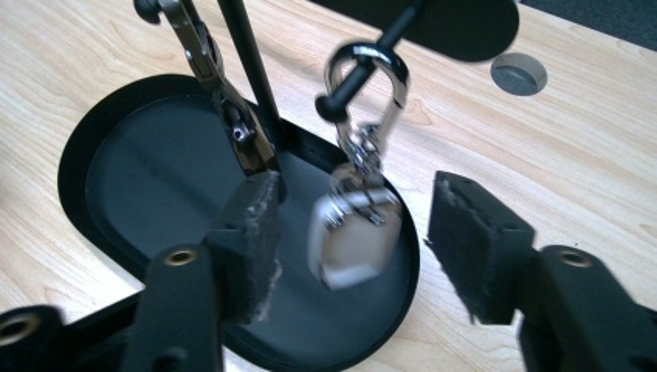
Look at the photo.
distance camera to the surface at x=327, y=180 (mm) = 275
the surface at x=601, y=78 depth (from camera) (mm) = 301
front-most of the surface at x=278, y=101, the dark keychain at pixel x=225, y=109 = dark keychain at pixel x=225, y=109
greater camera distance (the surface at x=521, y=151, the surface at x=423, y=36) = surface at x=521, y=151
